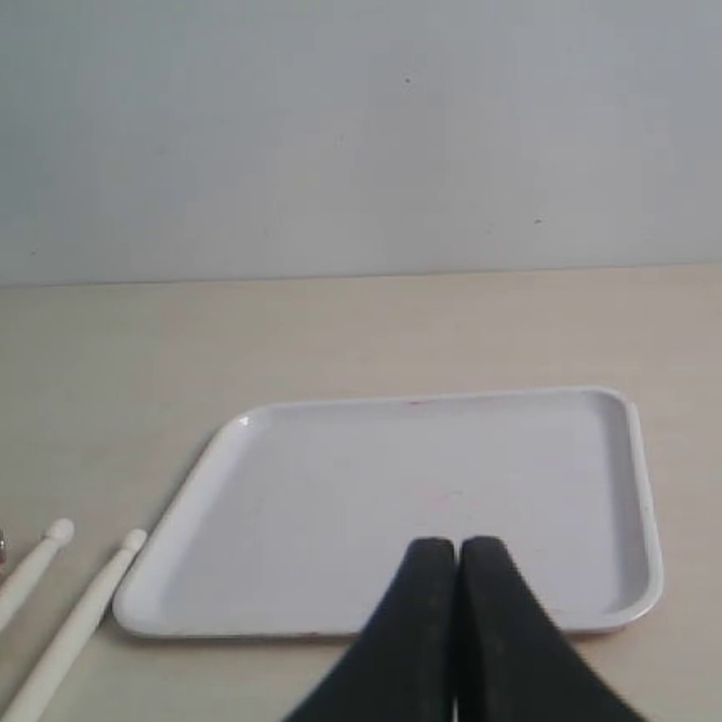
1. Is the tray at (280, 540) found on the right side of the jaws from the camera's view? Write 1 for yes and 0 for no.
0
2. How far should the end effector advance along its axis to be level with the tray at (280, 540)? Measure in m.
0.279
